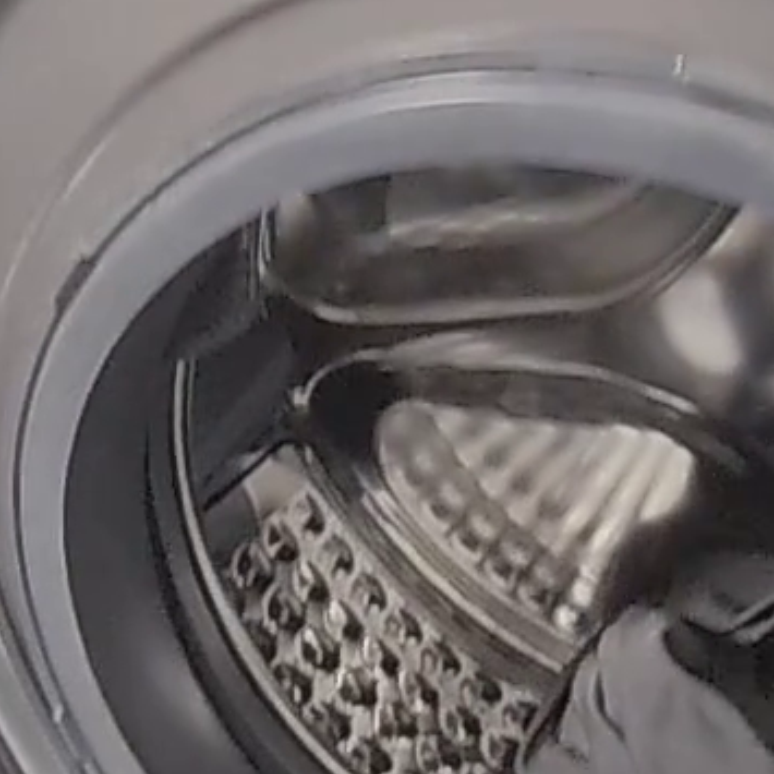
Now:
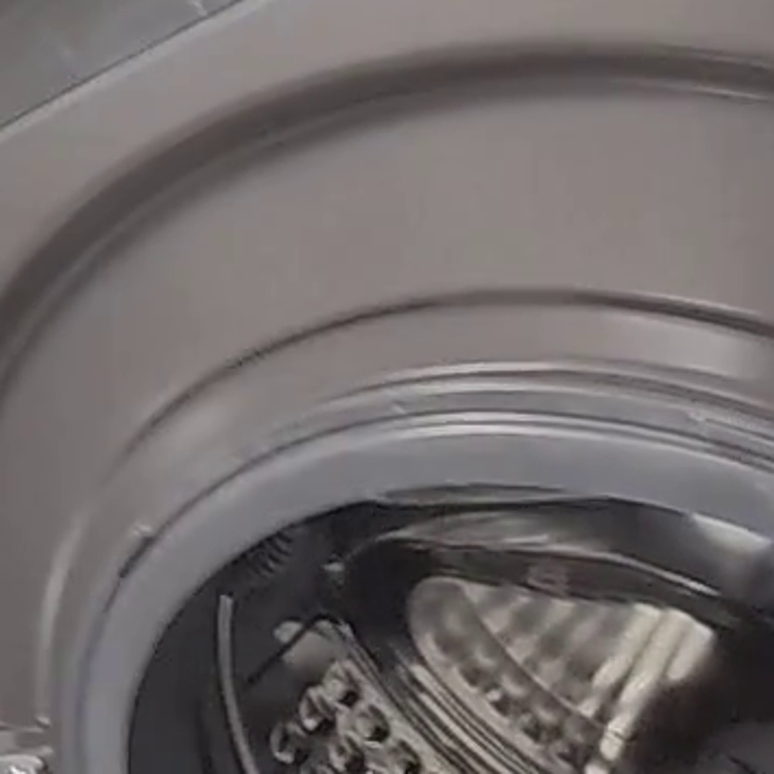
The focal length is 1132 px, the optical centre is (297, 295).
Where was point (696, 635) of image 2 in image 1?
[674, 465]
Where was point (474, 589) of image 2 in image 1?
[445, 416]
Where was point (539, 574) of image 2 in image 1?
[513, 395]
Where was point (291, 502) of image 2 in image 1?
[240, 200]
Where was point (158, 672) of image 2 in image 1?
[99, 411]
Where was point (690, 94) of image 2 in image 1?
out of view
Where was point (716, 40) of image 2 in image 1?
out of view
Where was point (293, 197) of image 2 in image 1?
out of view
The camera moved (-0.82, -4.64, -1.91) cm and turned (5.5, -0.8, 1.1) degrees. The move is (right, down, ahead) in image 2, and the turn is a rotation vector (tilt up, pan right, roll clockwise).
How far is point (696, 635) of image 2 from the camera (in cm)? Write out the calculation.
Match in image 1: (674, 465)
Lens distortion: too large to triangulate
Estimated depth ≈ 54.1 cm
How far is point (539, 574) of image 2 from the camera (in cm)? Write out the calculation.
Match in image 1: (513, 395)
Lens distortion: too large to triangulate
Estimated depth ≈ 58.1 cm
